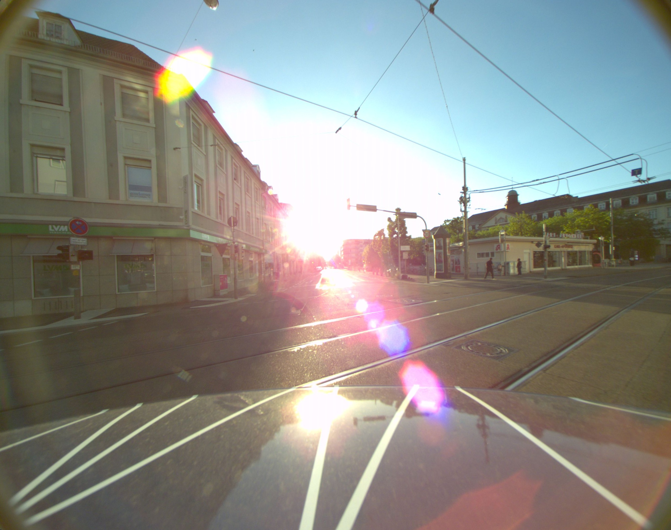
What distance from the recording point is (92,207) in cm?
1035

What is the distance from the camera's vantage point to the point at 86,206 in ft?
33.7

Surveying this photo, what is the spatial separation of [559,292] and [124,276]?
71.0 feet

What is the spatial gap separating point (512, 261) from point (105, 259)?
32071 millimetres

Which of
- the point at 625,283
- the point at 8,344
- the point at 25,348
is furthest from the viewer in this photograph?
the point at 625,283

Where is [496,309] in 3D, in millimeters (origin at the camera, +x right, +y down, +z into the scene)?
(5613, 1472, 8285)

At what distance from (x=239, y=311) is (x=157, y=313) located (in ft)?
11.3

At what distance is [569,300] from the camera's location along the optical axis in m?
9.89

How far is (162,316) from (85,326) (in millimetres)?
2106

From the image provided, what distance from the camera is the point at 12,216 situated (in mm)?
9342

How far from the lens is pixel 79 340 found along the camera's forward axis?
6252 millimetres

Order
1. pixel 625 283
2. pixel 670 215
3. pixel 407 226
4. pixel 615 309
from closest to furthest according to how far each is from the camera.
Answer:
pixel 615 309, pixel 625 283, pixel 407 226, pixel 670 215

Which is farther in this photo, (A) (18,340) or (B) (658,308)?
(B) (658,308)

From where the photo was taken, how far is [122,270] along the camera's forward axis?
1078 cm

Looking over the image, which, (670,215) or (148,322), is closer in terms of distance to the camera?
(148,322)

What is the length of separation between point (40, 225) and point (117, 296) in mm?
3855

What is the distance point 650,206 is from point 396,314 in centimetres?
11372

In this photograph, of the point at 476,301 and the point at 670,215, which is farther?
the point at 670,215

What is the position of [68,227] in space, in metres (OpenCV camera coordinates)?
(-9.49, -1.41, 8.33)

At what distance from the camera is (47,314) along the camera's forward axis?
971cm

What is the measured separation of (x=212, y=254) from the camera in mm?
14586

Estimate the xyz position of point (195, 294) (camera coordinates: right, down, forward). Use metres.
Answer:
(-7.58, 1.46, 12.60)

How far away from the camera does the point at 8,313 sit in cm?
925
